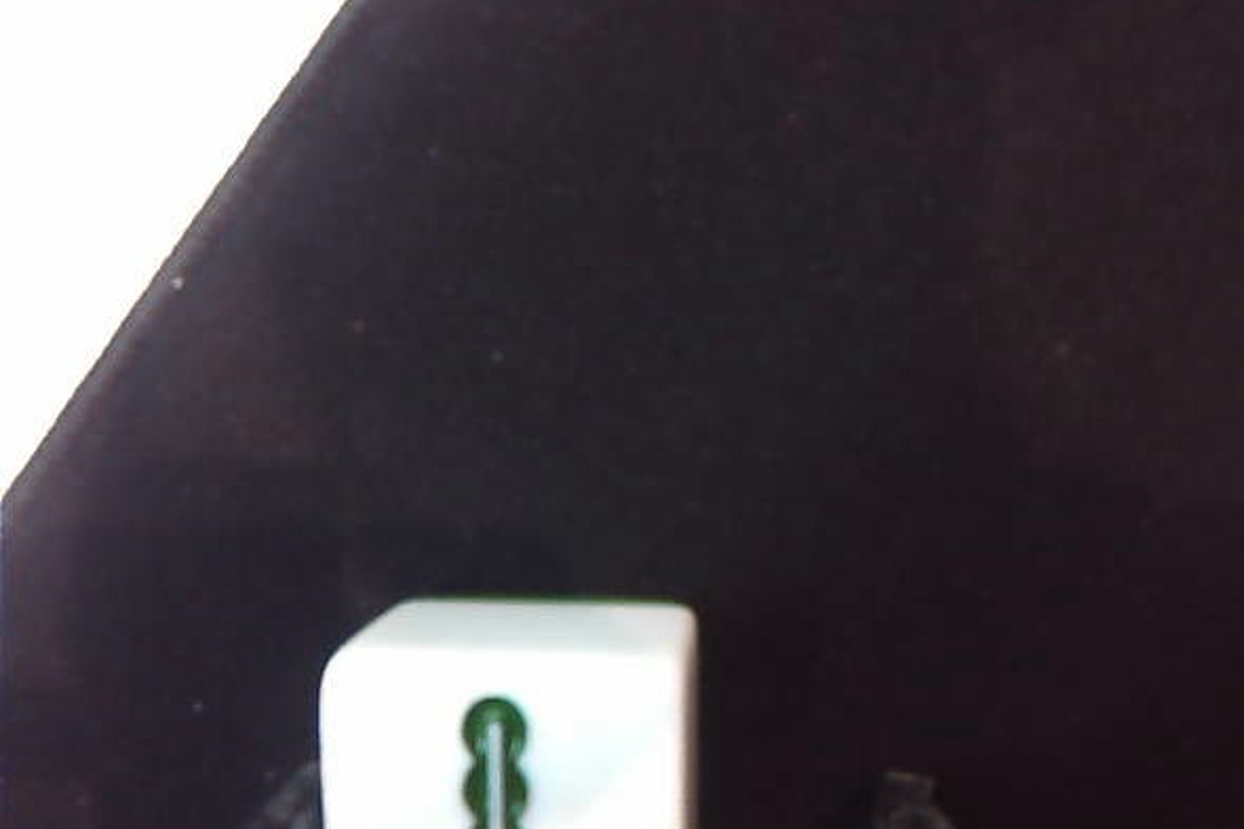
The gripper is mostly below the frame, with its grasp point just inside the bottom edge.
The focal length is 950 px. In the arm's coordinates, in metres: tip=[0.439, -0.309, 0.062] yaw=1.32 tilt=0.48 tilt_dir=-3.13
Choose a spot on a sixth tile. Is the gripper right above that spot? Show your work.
Sixth tile: at (509, 775)
Spot straight below the gripper: (599, 820)
Gap right in the image: about -0.007 m
Gap up in the image: about 0.007 m
Image right, in the arm's axes = (cos(yaw), sin(yaw)) = (cos(1.32), sin(1.32)) = (0.248, 0.969)
Image up, in the arm's axes = (-sin(yaw), cos(yaw)) = (-0.969, 0.248)
Move = gap right * image right + gap up * image up = -0.007 * (0.248, 0.969) + 0.007 * (-0.969, 0.248) = (-0.009, -0.005) m
New position = tip + move = (0.439, -0.309) + (-0.009, -0.005) = (0.430, -0.314) m
Length of the move = sqrt((-0.009)^2 + (-0.005)^2) = 0.010 m
Lined up (within 0.02 m)? 0.010 < 0.02, so yes
